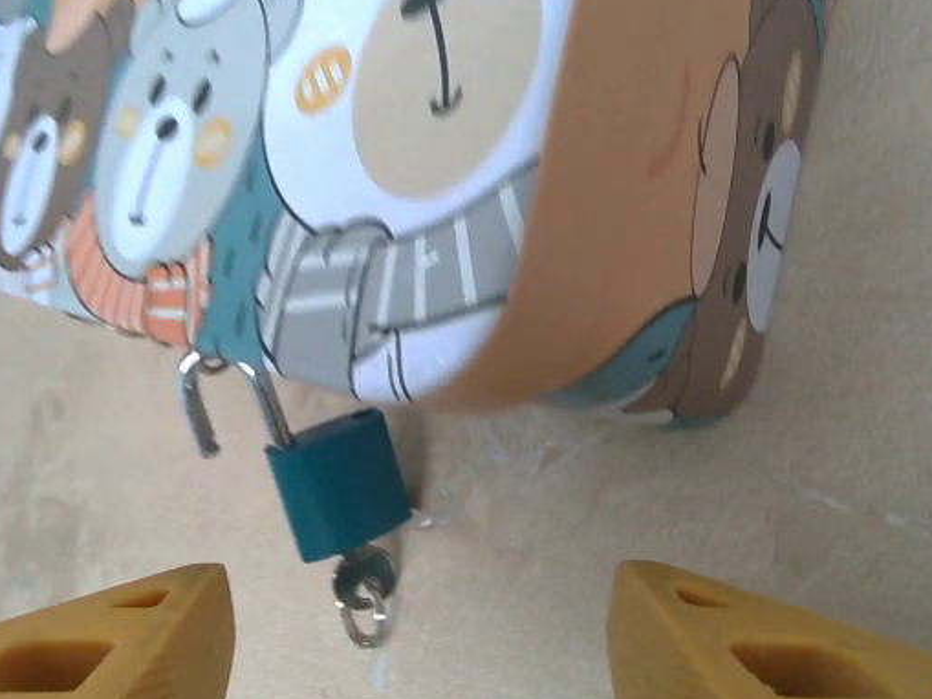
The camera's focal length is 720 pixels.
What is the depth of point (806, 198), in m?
0.110
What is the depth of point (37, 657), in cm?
7.2
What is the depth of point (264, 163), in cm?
8.2
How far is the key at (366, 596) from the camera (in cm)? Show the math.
Real span ≈ 1.3 cm
Edge pixels: (334, 590), (388, 600)
Span in the image = sqrt((388 - 334)^2 + (600 - 590)^2) = 55 px
Depth = focal length * real span / span in the image = 720 * 1.3 / 55 = 17.0 cm
